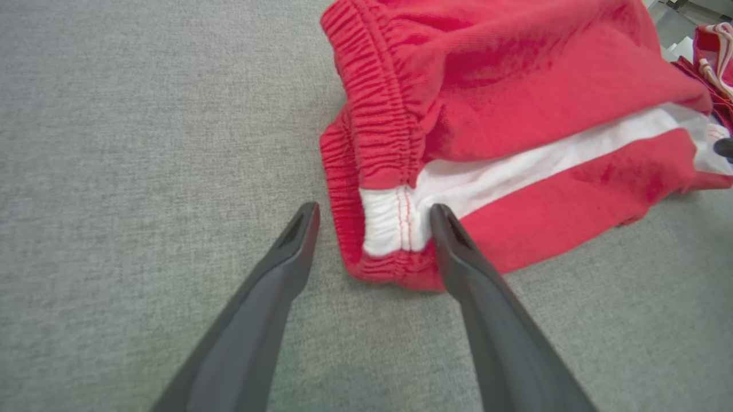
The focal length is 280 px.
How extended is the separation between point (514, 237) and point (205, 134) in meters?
0.140

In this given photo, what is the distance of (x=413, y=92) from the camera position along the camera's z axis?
3.19 inches

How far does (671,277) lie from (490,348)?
0.557 feet

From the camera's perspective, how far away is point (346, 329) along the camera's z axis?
100 mm

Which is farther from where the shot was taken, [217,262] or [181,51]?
[181,51]

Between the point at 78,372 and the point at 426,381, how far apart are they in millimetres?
111

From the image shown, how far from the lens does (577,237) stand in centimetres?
11.9

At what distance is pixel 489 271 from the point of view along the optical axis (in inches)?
2.91

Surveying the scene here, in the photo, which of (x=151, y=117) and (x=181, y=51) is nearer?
(x=151, y=117)

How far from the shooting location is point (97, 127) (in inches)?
4.56

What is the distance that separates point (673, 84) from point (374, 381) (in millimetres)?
196

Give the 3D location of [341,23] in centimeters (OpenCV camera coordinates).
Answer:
(-0.8, -5.7, 9.1)

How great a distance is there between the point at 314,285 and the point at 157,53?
0.495 feet

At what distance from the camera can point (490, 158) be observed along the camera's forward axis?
11.4 centimetres

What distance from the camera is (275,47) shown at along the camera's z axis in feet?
0.551

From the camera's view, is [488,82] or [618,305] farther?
[618,305]

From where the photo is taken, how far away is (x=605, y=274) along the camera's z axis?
137 mm

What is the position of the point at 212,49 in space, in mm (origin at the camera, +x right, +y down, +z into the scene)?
(-88, -84, 156)

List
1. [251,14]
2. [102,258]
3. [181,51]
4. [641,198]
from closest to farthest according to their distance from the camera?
[102,258] < [641,198] < [181,51] < [251,14]

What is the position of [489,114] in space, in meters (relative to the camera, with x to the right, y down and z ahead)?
(0.047, -0.032, 0.106)

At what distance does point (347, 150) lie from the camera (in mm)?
107

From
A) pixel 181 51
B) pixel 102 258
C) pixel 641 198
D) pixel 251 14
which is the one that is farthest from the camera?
pixel 251 14

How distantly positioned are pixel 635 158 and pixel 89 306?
0.722ft
